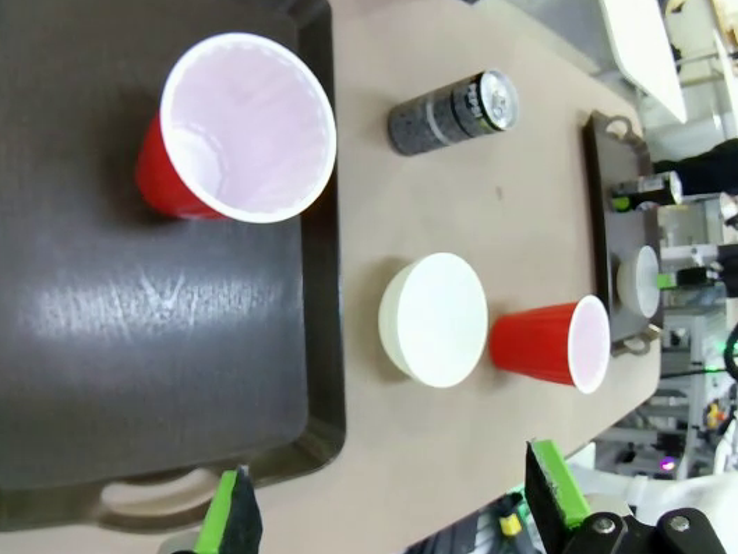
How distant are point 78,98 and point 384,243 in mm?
286

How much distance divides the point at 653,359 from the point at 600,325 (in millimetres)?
520

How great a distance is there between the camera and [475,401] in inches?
20.95

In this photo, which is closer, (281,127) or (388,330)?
(281,127)

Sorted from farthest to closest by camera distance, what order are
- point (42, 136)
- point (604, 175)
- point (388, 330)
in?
1. point (604, 175)
2. point (388, 330)
3. point (42, 136)

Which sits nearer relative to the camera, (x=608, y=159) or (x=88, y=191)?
(x=88, y=191)

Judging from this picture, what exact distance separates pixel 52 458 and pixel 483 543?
73.8 cm

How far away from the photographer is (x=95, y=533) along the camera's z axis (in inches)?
10.77

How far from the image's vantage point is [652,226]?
852 mm

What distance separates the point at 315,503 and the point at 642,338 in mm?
639

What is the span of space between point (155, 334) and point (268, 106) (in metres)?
0.17

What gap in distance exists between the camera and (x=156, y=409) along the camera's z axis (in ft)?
1.04

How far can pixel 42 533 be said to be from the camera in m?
0.25

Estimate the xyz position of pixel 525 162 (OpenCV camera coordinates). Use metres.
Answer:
(0.201, -0.146, 0.617)

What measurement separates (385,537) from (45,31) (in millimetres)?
511

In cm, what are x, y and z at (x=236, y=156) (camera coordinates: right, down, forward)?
(-8.6, -7.8, 31.6)

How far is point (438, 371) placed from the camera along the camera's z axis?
1.423ft

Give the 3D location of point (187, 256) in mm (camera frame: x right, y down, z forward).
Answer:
(-127, -15, 340)

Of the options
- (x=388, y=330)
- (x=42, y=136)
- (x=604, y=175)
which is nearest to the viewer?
(x=42, y=136)

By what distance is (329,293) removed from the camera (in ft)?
1.30

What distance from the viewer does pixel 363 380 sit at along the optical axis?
0.44 metres

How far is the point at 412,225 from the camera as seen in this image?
48.5 centimetres

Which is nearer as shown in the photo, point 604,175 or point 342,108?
point 342,108
